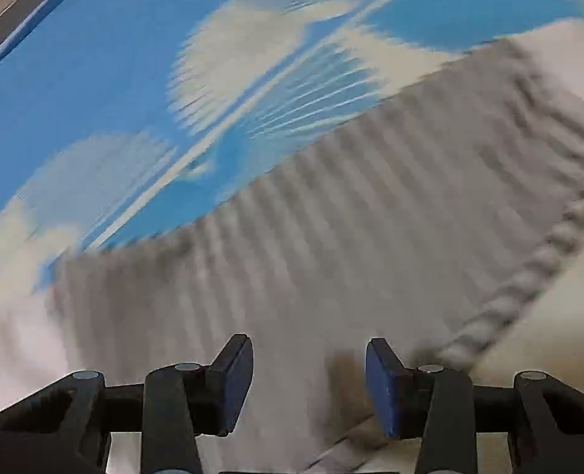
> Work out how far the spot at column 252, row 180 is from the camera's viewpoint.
The spot at column 252, row 180 sits about 0.316 metres away.
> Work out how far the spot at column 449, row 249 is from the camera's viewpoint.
The spot at column 449, row 249 sits about 0.223 metres away.
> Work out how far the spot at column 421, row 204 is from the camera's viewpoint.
The spot at column 421, row 204 sits about 0.240 metres away.
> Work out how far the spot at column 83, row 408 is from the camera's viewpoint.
The spot at column 83, row 408 sits about 0.075 metres away.
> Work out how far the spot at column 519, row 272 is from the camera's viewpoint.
The spot at column 519, row 272 sits about 0.207 metres away.
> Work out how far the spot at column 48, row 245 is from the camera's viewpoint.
The spot at column 48, row 245 sits about 0.373 metres away.
